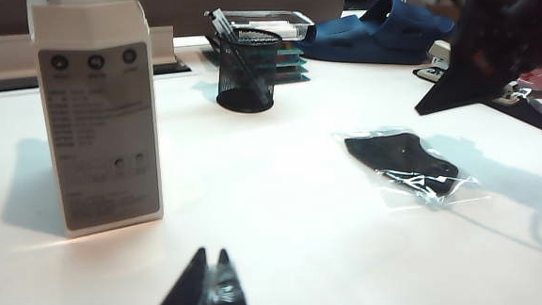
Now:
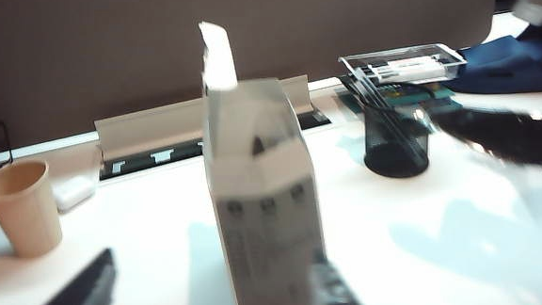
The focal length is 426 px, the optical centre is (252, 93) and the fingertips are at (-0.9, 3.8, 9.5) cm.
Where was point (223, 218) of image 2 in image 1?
[46, 74]
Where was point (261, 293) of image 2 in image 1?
[84, 164]
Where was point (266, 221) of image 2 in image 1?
[94, 81]
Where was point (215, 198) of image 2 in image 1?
[37, 49]
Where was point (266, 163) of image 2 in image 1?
[96, 13]
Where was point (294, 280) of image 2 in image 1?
[122, 152]
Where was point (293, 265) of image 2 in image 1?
[121, 136]
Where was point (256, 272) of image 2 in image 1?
[80, 140]
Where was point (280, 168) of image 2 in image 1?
[112, 24]
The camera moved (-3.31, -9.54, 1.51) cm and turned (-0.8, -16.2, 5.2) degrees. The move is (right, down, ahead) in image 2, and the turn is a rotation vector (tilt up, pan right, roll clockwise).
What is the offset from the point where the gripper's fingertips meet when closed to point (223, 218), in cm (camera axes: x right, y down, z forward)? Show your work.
Match in image 1: (46, 74)
Lens distortion: small
Without the rotation = (46, 74) rotated by (0.8, 16.2, -5.2) degrees = (179, 82)
Shift in y = 82 - 218 = -136 px
Pixels from centre = 82 - 93 = -11 px
Depth = (focal length * move down - pixels from centre * move ahead) / shift = (426 * (-9.54) - (-11) * 1.51) / (-136) = (-4064.04 - (-16.61)) / (-136) = -4047.43 / (-136) = 29.8 cm
Right of the camera = (x - centre x) * depth / focal length = (223 - 252) * 29.8 / 426 = -2.0 cm
Down from the camera = (y - centre y) * depth / focal length = (218 - 93) * 29.8 / 426 = 8.7 cm
From the fingertips = (right, down, depth) - fingertips = (-2.0, 8.7, 29.8) - (-0.9, 3.8, 9.5) = (-1.1, 4.9, 20.3) cm
Is that point where the fingertips would close? no
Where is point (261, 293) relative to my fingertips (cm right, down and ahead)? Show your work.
Match in image 1: (84, 164)
Lens distortion: small
Without the rotation = (84, 164) rotated by (0.8, 16.2, -5.2) degrees = (219, 162)
Shift in y = 162 - 293 = -131 px
Pixels from centre = 162 - 93 = 69 px
Depth = (focal length * move down - pixels from centre * move ahead) / shift = (426 * (-9.54) - 69 * 1.51) / (-131) = (-4064.04 - 104.19) / (-131) = -4168.23 / (-131) = 31.8 cm
Right of the camera = (x - centre x) * depth / focal length = (261 - 252) * 31.8 / 426 = 0.7 cm
Down from the camera = (y - centre y) * depth / focal length = (293 - 93) * 31.8 / 426 = 14.9 cm
From the fingertips = (right, down, depth) - fingertips = (0.7, 14.9, 31.8) - (-0.9, 3.8, 9.5) = (1.6, 11.1, 22.3) cm
Is that point where the fingertips would close? no
